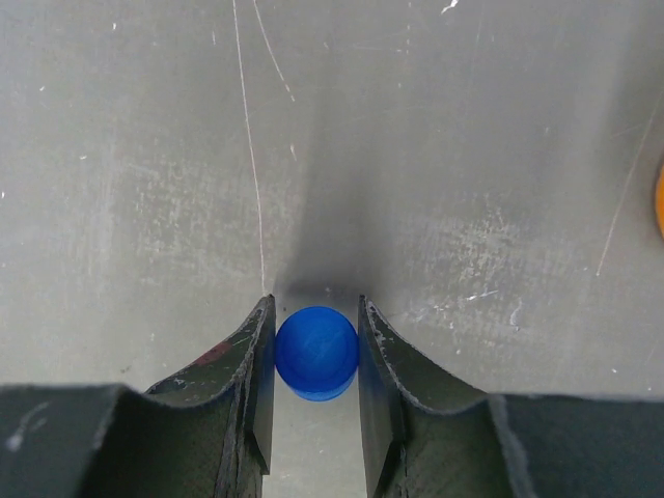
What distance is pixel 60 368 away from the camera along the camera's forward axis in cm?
17.4

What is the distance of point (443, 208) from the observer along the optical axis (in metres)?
0.145

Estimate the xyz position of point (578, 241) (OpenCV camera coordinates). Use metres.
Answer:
(0.087, -0.004, 0.143)

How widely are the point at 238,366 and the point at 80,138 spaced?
0.400ft

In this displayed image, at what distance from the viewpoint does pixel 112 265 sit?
6.37 inches

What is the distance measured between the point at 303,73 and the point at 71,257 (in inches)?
4.63

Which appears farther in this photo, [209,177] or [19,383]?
[19,383]

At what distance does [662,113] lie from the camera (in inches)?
5.21

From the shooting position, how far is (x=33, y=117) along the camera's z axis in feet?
0.503

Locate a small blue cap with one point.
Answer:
[316,353]

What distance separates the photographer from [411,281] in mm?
151

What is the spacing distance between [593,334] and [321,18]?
0.490 feet

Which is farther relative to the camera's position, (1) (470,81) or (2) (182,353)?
(2) (182,353)

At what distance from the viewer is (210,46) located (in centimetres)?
14.2

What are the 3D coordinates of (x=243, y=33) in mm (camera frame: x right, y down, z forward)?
(-31, -76, 140)

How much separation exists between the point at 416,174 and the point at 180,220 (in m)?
0.090

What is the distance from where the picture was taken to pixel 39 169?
0.157m
